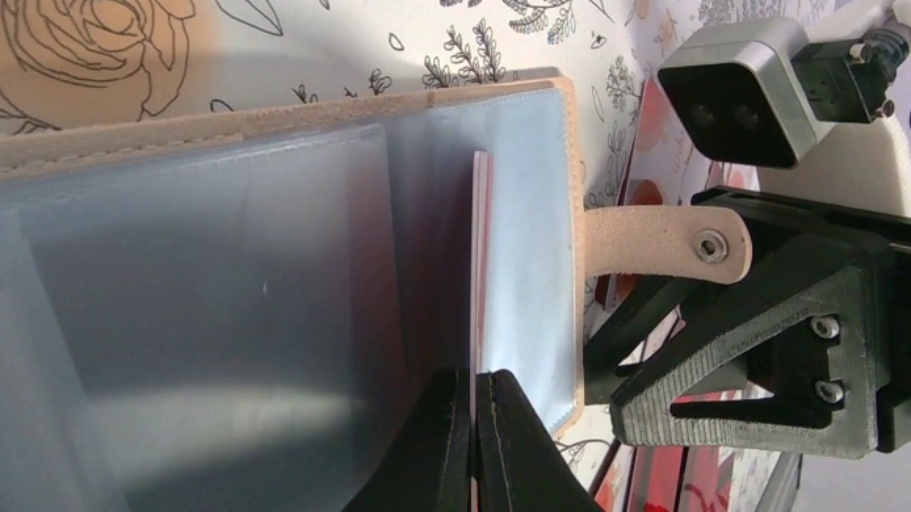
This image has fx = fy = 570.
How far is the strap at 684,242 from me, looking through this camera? 6.2 inches.
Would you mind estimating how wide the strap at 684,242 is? 0.8 inches.
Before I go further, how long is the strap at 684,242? 1.7 inches.
